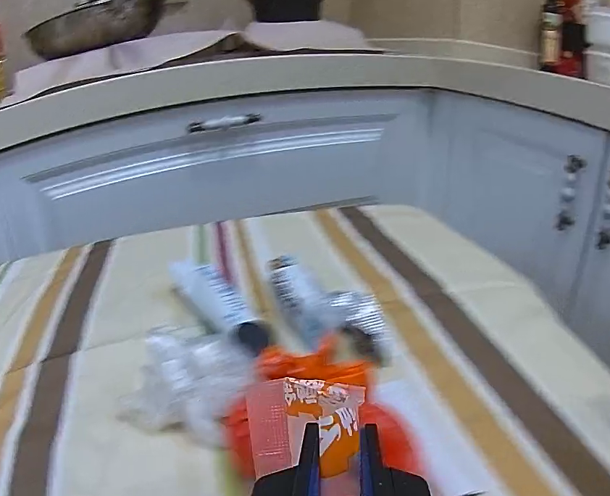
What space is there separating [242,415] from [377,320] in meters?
0.131

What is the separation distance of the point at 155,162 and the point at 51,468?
0.560 meters

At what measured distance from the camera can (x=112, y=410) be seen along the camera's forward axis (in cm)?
23.6

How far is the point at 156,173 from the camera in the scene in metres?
0.690

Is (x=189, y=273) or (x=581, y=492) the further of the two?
(x=189, y=273)

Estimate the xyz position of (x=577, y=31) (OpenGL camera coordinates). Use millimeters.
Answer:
(610, 546, -826)

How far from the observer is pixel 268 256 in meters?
0.410

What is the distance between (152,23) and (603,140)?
0.837 m

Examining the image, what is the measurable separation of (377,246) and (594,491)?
0.296 meters

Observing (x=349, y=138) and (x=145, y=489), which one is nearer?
(x=145, y=489)

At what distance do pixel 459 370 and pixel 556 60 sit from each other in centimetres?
94.0

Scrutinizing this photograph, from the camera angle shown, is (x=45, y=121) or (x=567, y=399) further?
(x=45, y=121)

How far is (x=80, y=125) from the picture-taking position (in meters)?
0.609

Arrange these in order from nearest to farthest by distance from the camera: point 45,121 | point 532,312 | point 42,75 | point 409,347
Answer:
point 409,347
point 532,312
point 45,121
point 42,75

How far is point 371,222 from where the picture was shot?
0.476m

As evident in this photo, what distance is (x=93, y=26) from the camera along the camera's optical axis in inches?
27.72

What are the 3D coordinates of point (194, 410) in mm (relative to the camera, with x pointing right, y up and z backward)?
(-58, -81, -215)

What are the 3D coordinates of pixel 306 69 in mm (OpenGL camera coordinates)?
(-2, 298, -705)

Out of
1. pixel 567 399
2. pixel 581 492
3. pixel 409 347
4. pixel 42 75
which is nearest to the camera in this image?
pixel 581 492

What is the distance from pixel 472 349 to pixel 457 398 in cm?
5.0

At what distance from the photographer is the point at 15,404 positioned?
0.239m

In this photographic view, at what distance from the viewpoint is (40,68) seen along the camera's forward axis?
0.694 metres

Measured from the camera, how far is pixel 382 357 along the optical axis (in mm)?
267
